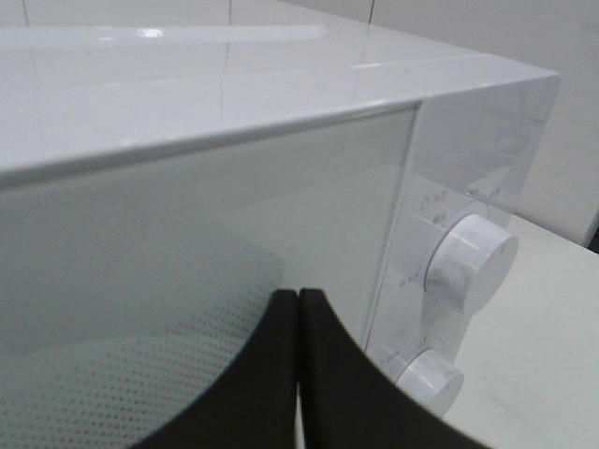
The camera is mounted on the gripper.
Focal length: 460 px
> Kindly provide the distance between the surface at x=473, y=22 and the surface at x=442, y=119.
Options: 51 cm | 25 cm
51 cm
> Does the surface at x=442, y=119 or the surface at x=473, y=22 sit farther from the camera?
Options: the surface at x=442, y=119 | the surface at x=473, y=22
the surface at x=473, y=22
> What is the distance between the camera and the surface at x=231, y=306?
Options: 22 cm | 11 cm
11 cm
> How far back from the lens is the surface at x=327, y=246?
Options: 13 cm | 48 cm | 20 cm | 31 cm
13 cm
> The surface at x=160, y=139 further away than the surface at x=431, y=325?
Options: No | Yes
No
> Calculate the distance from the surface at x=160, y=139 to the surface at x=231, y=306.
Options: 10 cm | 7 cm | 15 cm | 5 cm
5 cm
